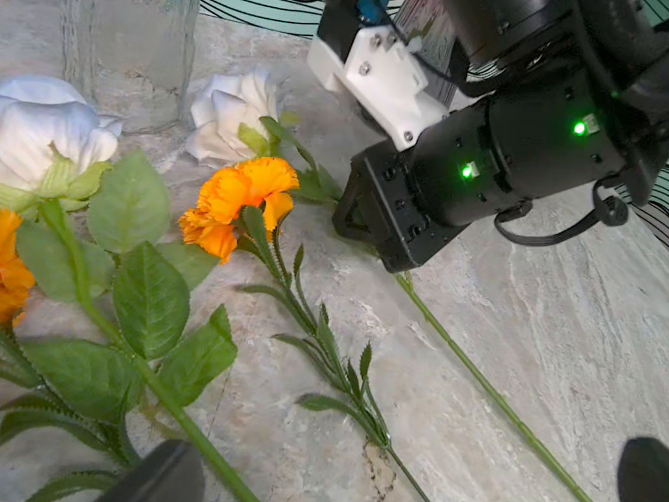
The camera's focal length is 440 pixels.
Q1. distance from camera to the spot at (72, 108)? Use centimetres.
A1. 25.2 centimetres.

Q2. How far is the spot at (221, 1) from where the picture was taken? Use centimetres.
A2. 51.9 centimetres.

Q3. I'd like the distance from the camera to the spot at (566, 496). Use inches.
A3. 11.1 inches.

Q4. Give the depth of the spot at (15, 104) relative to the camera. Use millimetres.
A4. 237 millimetres.

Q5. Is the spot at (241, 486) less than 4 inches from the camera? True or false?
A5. False.

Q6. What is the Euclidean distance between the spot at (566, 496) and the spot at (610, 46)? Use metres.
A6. 0.267 metres.

